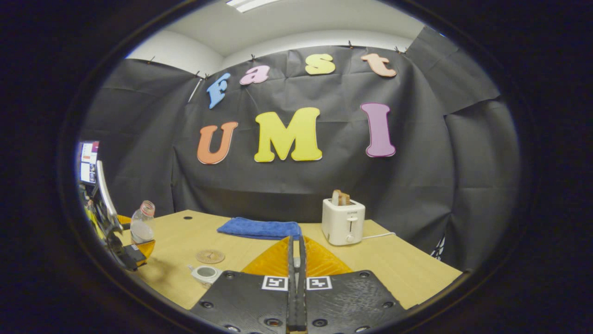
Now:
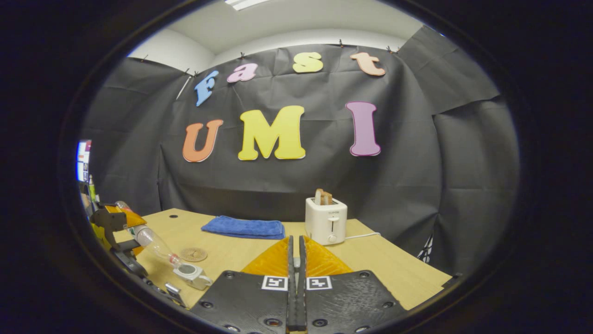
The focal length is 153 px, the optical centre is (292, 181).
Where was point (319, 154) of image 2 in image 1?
[335, 156]
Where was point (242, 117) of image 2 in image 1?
[257, 119]
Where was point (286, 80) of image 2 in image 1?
[299, 82]
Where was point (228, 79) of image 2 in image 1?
[240, 81]
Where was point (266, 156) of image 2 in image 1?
[282, 157]
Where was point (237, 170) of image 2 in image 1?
[253, 172]
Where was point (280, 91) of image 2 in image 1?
[295, 93]
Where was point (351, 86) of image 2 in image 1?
[364, 87]
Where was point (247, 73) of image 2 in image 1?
[259, 76]
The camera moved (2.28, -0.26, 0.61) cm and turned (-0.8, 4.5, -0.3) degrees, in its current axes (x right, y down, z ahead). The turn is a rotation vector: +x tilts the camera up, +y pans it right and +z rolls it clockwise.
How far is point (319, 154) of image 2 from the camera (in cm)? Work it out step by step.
Match in image 1: (335, 156)
Lens distortion: small
Without the rotation = (335, 156) rotated by (0.8, -4.5, 0.3) degrees = (323, 154)
Parallax in x = 323 - 319 = 4 px, too small to triangulate
Depth by eye: about 63.5 cm
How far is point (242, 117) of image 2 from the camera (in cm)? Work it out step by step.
Match in image 1: (257, 119)
Lens distortion: too large to triangulate
Depth by eye: about 71.3 cm
